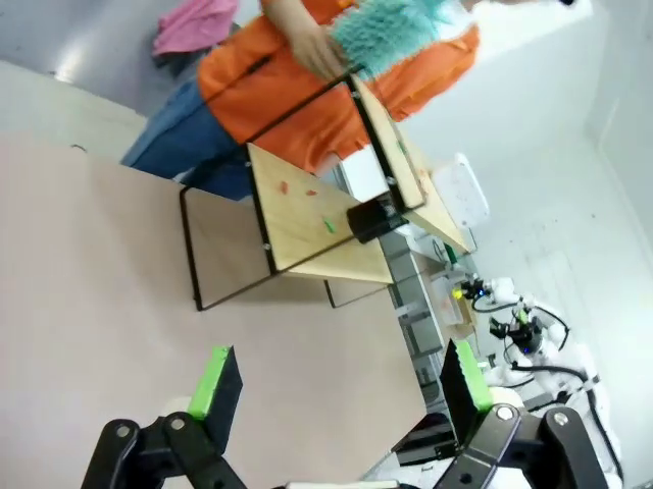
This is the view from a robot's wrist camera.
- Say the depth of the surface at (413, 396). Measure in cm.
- roughly 103.8 cm
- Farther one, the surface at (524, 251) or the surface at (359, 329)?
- the surface at (524, 251)
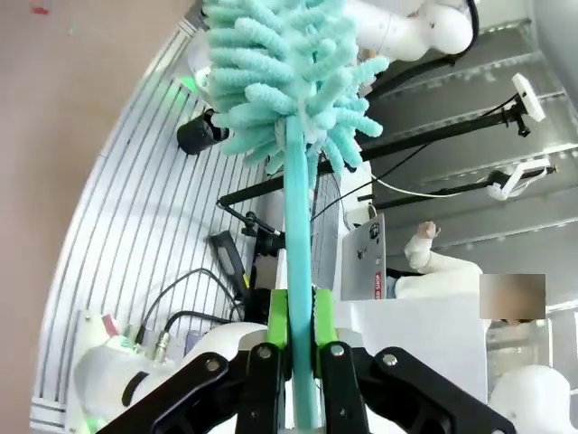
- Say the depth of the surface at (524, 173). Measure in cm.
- roughly 99.0 cm
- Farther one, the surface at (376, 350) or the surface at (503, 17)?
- the surface at (503, 17)
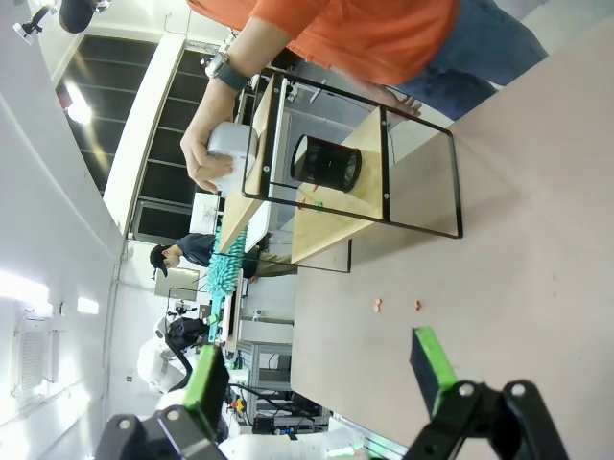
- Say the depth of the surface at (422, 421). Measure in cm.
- roughly 52.6 cm
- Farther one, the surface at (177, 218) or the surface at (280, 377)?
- the surface at (177, 218)
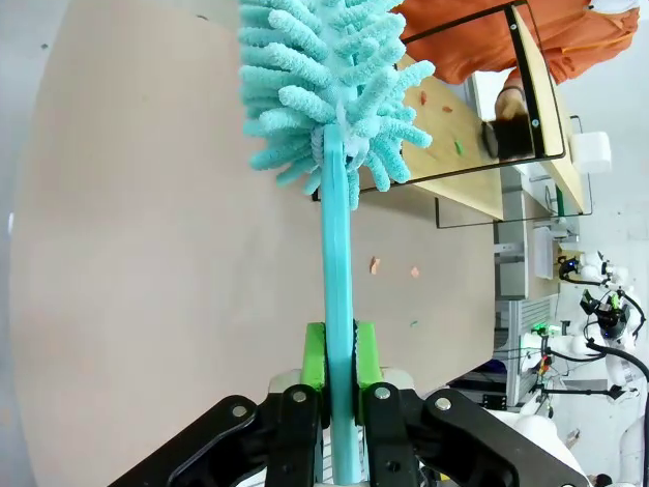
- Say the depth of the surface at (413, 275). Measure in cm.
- roughly 75.9 cm
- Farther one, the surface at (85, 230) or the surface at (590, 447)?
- the surface at (590, 447)
